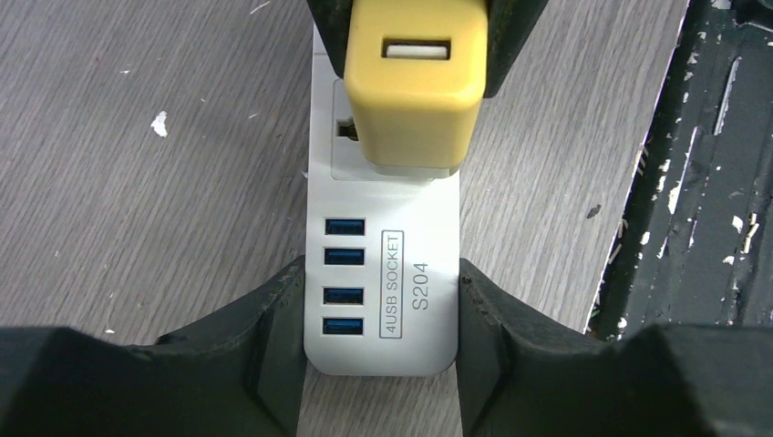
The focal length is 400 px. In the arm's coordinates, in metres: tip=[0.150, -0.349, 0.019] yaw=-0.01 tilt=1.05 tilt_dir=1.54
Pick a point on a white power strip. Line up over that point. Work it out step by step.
White power strip: at (382, 218)
Going straight down, the gripper lands at: (379, 268)
Gap right in the picture ≈ 0.001 m
Gap up in the picture ≈ 0.014 m
Picture right, in the arm's axes = (cos(yaw), sin(yaw)) = (cos(-0.01), sin(-0.01)) = (1.000, -0.010)
Picture up, in the arm's axes = (-sin(yaw), cos(yaw)) = (0.010, 1.000)
Move = gap right × picture right + gap up × picture up = 0.001 × (1.000, -0.010) + 0.014 × (0.010, 1.000) = (0.001, 0.014) m
Goal = tip + move = (0.150, -0.349) + (0.001, 0.014) = (0.151, -0.335) m
Length of the move = √(0.001² + 0.014²) = 0.014 m
Lined up to begin with (within 0.02 m)? 0.014 < 0.02, so yes
